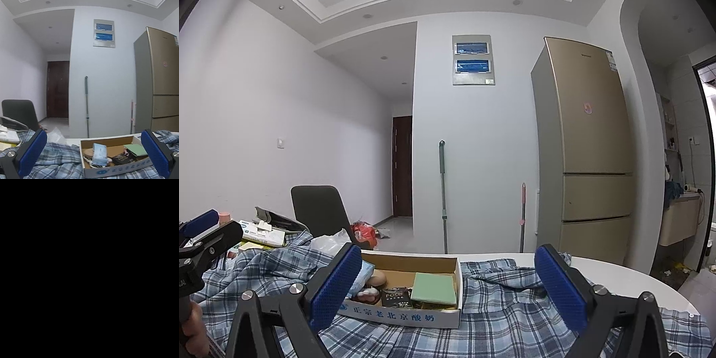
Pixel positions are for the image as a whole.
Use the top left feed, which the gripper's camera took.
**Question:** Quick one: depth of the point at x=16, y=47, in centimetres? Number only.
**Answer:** 190

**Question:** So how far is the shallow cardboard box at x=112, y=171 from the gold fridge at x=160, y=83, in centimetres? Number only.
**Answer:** 112

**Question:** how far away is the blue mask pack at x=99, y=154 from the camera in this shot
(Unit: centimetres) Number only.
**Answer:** 28

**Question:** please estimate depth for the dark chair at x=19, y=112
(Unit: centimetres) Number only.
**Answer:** 84

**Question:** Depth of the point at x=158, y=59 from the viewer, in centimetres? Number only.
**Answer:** 106

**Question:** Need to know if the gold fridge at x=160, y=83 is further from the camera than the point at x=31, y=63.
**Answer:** no

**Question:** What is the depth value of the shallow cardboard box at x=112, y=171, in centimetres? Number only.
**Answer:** 24

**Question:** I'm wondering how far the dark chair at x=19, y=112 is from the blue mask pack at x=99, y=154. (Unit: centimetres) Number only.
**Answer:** 86

